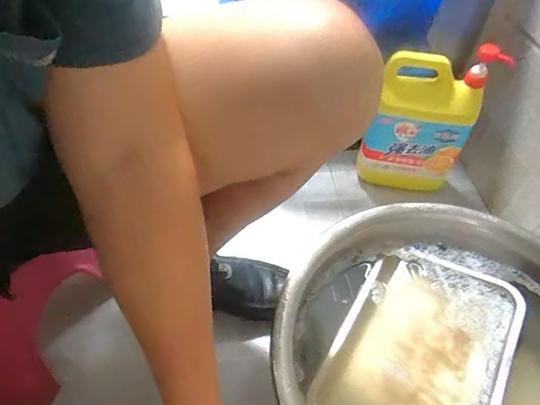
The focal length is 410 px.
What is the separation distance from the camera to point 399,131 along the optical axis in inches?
29.79

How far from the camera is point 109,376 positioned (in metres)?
0.600

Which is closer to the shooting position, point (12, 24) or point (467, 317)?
point (12, 24)

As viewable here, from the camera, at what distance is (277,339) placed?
50.4 cm

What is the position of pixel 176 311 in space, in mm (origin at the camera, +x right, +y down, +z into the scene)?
(-77, 89, 336)

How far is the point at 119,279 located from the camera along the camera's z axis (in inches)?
13.09

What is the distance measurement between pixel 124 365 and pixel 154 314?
0.337 metres

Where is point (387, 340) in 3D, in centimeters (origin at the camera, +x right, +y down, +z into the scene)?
(16.4, 19.4, 56.7)

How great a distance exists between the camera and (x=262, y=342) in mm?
624

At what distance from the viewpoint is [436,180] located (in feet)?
2.631

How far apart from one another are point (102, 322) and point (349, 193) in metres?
0.517

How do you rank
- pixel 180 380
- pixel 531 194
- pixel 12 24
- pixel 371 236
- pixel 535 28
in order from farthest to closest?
pixel 535 28, pixel 531 194, pixel 371 236, pixel 180 380, pixel 12 24

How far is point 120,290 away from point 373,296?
1.237ft

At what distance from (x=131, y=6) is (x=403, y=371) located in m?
0.515

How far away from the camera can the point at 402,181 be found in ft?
2.732

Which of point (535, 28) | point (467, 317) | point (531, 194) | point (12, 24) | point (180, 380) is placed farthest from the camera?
point (535, 28)

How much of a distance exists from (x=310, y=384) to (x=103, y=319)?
33.1 centimetres

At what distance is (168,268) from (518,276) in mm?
540

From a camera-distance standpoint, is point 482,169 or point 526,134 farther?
point 482,169

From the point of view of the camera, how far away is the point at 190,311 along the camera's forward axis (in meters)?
0.339

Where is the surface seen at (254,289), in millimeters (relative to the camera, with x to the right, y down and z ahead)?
(-24, 138, 646)

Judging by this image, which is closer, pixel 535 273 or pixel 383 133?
pixel 535 273

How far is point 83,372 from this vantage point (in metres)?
0.598
